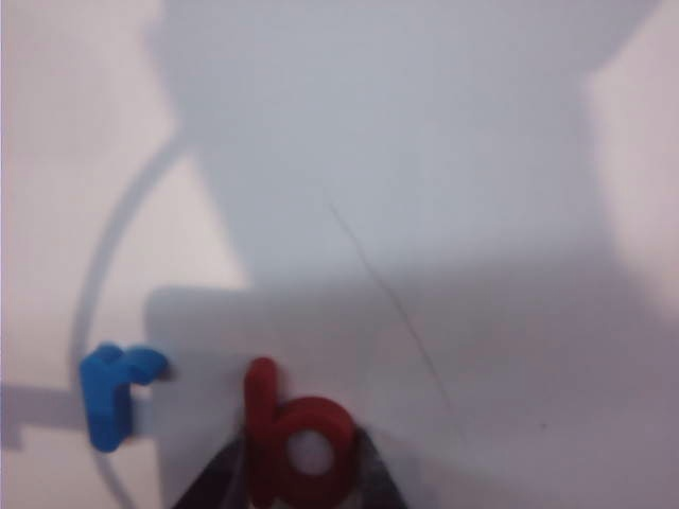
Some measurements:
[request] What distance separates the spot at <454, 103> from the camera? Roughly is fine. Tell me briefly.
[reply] The depth of the spot at <454, 103> is 82 mm.
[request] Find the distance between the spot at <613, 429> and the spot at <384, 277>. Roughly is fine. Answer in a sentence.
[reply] The direct distance between the spot at <613, 429> and the spot at <384, 277> works out to 54 mm.
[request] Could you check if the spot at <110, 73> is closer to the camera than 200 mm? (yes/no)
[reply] Yes
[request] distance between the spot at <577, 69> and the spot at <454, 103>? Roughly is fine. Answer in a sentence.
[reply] The estimated distance from the spot at <454, 103> to the spot at <577, 69> is 20 mm.
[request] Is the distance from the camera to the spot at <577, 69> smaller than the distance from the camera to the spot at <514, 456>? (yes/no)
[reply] Yes
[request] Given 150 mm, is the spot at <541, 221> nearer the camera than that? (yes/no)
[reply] Yes
